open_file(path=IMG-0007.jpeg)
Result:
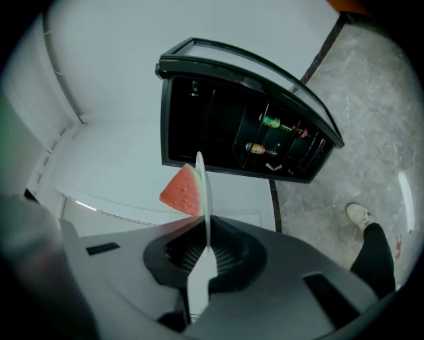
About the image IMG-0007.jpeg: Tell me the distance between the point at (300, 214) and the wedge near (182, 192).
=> Approx. 1015 mm.
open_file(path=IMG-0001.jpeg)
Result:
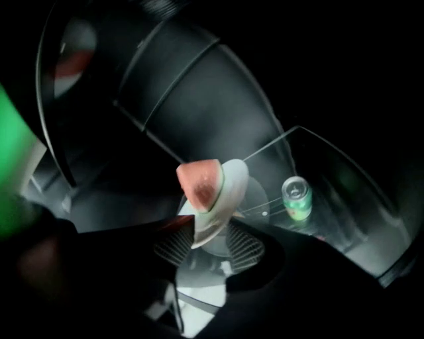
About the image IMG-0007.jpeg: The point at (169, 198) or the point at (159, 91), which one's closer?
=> The point at (169, 198).
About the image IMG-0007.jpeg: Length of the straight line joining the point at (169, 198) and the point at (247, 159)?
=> Approx. 517 mm.
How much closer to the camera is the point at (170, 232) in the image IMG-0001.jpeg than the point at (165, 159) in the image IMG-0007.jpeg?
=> 350 mm.
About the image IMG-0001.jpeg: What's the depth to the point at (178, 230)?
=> Approx. 72 mm.
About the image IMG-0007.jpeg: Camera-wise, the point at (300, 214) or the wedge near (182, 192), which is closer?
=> The wedge near (182, 192).
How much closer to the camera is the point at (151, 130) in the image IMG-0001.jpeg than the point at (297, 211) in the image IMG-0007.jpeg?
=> 446 mm.
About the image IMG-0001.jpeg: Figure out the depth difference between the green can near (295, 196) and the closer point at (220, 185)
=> Approx. 26 mm.
